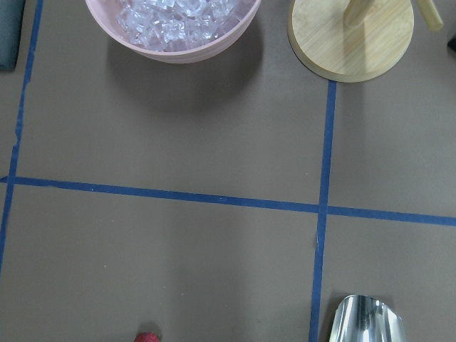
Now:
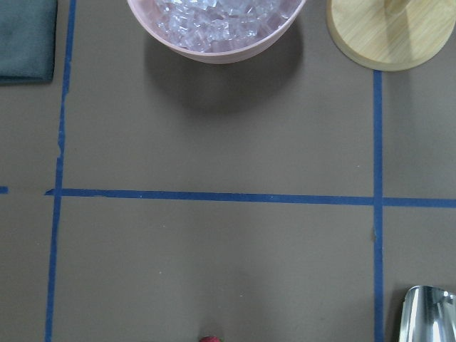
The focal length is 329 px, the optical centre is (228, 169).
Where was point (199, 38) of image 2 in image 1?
[156, 37]
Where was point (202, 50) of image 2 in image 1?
[158, 49]
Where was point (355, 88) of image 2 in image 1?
[310, 97]
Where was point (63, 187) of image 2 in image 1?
[16, 175]
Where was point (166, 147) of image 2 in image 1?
[121, 142]
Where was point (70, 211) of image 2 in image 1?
[22, 199]
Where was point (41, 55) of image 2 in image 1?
[5, 42]
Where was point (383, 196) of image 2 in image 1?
[328, 204]
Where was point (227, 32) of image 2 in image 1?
[183, 32]
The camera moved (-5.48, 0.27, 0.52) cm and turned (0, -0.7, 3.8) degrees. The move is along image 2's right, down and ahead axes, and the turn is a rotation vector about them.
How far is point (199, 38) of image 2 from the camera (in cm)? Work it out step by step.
Same point in image 1: (156, 37)
Lens distortion: small
Corrected for the turn = (156, 37) rotated by (0, 0.7, -3.8) degrees = (152, 42)
Disparity in x = 152 - 199 = -47 px
Pixels from centre = 152 - 228 = -76 px
Depth = (focal length * move right - pixels from centre * move ahead) / disparity = (329 * (-5.48) - (-76) * 0.52) / (-47) = (-1802.92 - (-39.52)) / (-47) = -1763.4 / (-47) = 37.5 cm
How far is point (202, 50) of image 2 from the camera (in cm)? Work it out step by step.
Same point in image 1: (158, 49)
Lens distortion: small
Corrected for the turn = (158, 49) rotated by (0, 0.7, -3.8) degrees = (154, 54)
Disparity in x = 154 - 202 = -48 px
Pixels from centre = 154 - 228 = -74 px
Depth = (focal length * move right - pixels from centre * move ahead) / disparity = (329 * (-5.48) - (-74) * 0.52) / (-48) = (-1802.92 - (-38.48)) / (-48) = -1764.44 / (-48) = 36.8 cm
